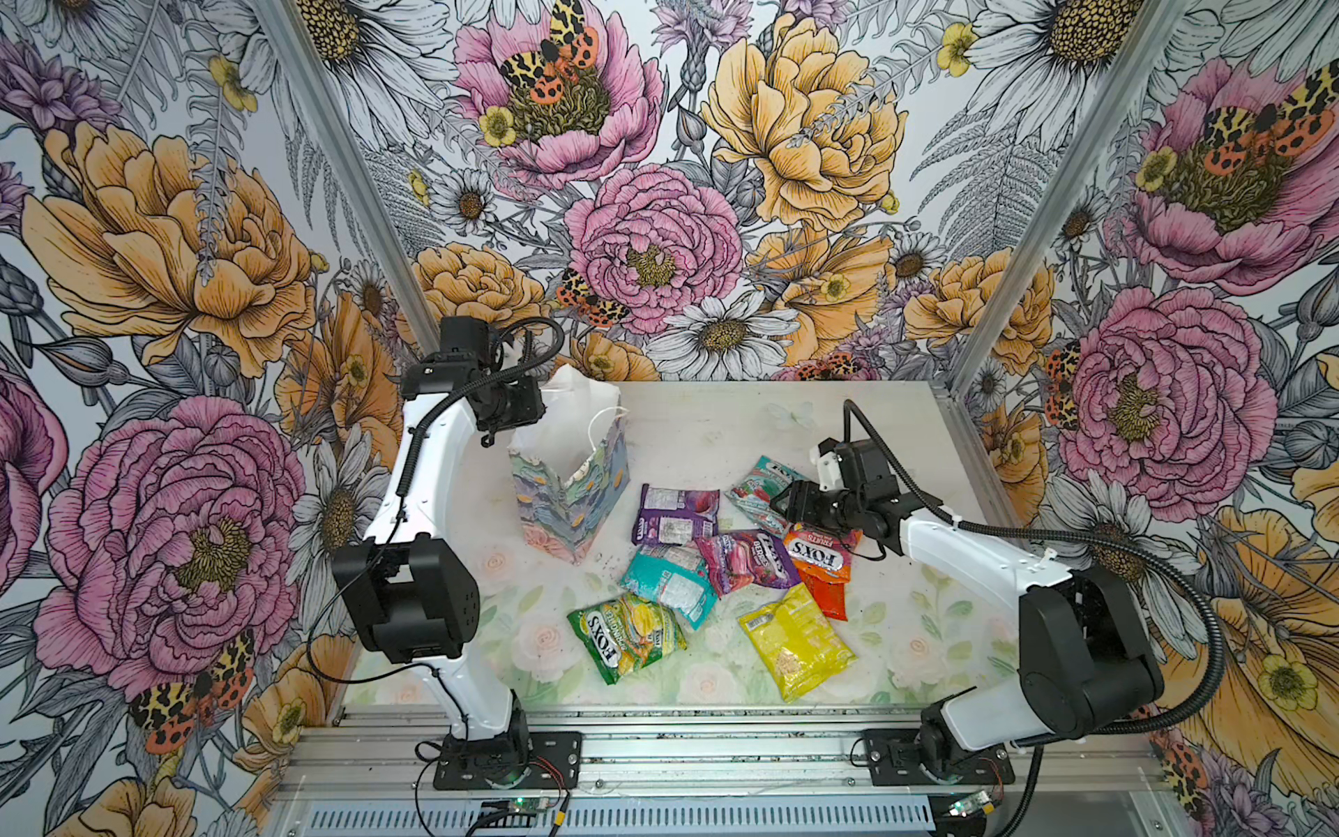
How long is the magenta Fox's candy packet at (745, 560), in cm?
16.4
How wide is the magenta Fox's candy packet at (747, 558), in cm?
10.0
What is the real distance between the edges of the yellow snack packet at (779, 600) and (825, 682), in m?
0.137
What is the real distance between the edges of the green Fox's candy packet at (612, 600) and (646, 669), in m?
0.120
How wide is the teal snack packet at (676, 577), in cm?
17.0
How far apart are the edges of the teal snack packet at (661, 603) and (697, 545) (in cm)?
13.1
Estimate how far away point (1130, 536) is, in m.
0.803
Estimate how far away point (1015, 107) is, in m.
0.832
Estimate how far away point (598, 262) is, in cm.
103.4
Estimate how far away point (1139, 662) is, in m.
0.457
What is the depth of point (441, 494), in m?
0.519
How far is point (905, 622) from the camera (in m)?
0.890
